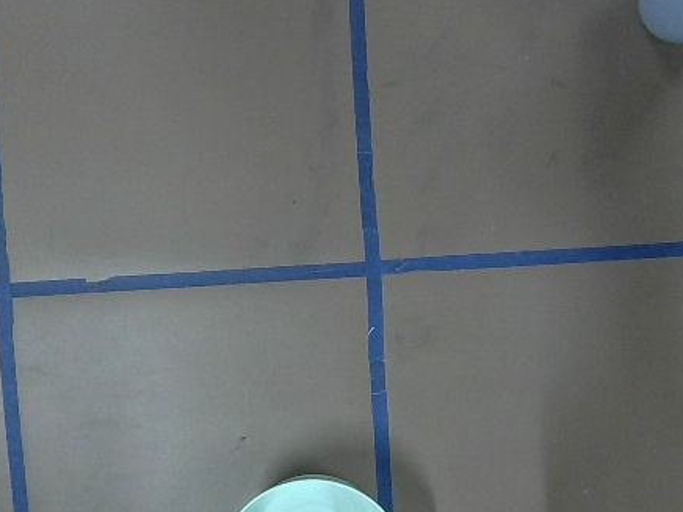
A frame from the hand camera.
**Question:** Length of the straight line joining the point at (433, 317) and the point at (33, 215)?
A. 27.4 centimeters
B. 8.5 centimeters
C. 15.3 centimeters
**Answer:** A

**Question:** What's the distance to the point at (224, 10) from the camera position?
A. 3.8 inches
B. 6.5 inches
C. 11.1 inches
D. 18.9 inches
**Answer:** D

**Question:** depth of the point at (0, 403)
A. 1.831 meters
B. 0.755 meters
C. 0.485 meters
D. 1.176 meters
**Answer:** C

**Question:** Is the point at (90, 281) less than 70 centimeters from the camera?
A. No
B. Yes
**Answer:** B

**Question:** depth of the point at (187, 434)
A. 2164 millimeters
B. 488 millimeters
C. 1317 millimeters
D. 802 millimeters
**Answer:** B

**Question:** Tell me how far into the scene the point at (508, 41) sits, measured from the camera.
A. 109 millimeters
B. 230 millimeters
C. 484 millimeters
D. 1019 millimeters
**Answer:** C

